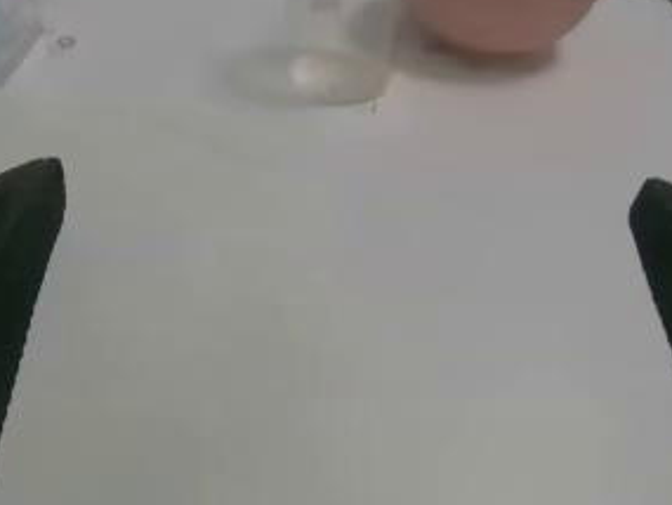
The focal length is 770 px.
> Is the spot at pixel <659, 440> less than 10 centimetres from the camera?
nope
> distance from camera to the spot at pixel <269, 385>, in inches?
Somewhere near 12.3 inches.
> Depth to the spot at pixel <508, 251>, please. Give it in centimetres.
Roughly 38.8 centimetres.
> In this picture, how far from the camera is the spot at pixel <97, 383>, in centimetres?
Maybe 30.4 centimetres.
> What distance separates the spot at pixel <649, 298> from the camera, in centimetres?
About 37.2 centimetres from the camera.
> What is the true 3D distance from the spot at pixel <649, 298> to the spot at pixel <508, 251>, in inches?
Approximately 2.7 inches.
